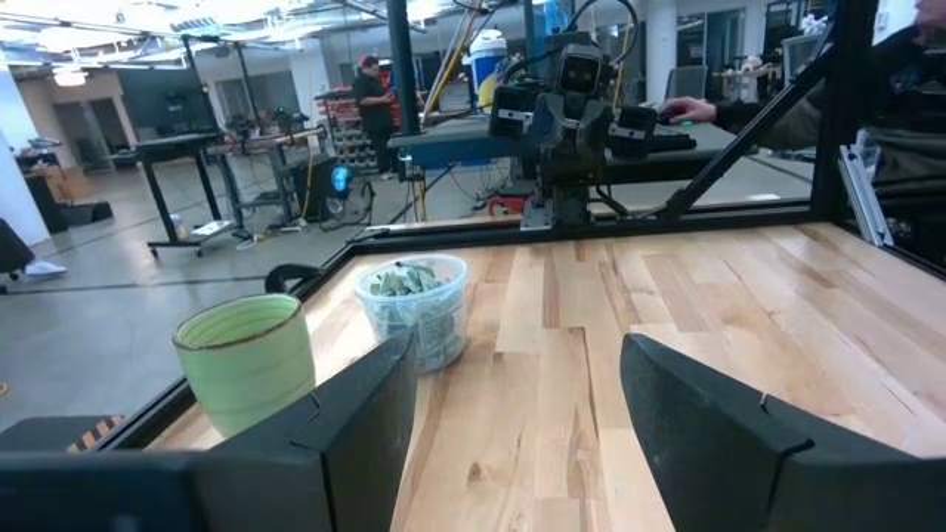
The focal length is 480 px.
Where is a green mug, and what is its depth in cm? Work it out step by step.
Location: (244, 396)
Edges: (190, 387), (307, 328)
Size in pixels = sqrt((307 - 190)^2 + (387 - 328)^2) = 131 px
Physical size: about 7.8 cm
Distance = focal length * physical size / size in pixels = 480 * 7.8 / 131 = 28.6 cm
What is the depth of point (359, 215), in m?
3.40
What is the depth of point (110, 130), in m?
3.83
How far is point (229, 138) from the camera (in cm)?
359.7
